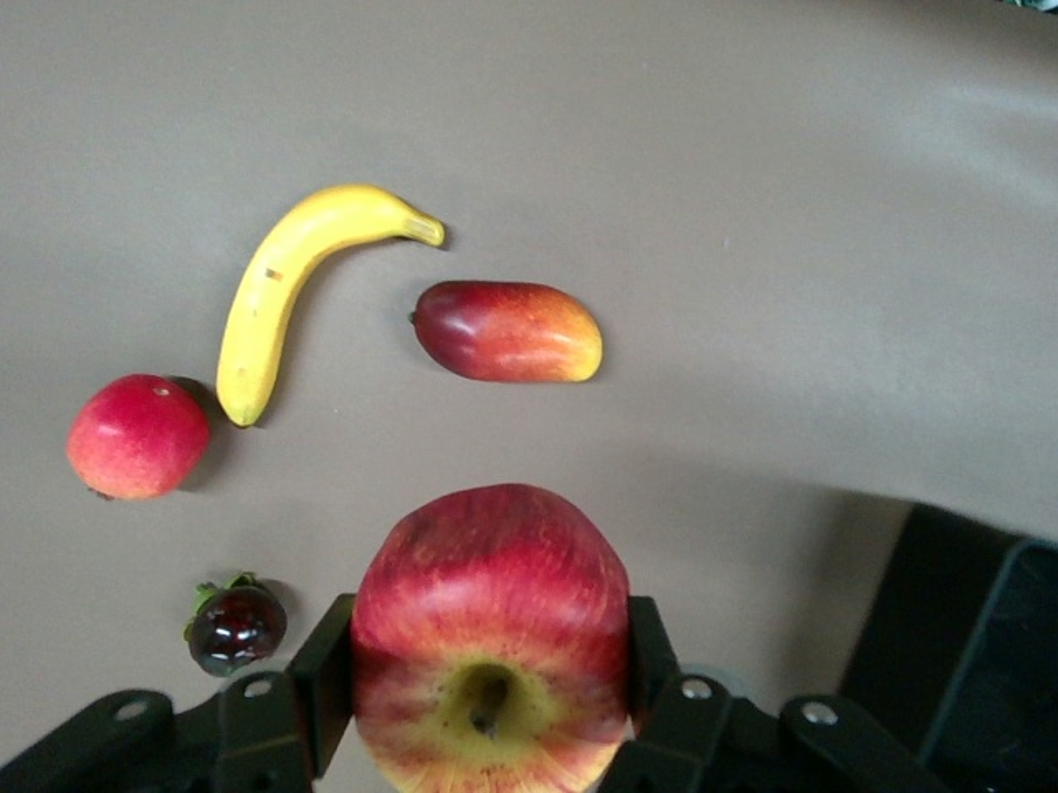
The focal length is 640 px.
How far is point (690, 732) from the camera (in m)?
0.10
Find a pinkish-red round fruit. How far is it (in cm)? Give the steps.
Pixel: (138, 436)
Edge pixels: (94, 396), (181, 482)
Size in pixels = √((181 - 94)² + (482 - 396)²) = 122 px
Physical size ≈ 7.2 cm
Depth = focal length × physical size / size in pixels = 640 × 7.2 / 122 = 37.8 cm
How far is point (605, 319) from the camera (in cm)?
44.4
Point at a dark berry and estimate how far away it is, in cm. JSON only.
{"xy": [237, 626], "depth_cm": 42.1}
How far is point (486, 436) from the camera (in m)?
0.45
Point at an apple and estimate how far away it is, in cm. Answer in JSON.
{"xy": [490, 636], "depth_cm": 13.3}
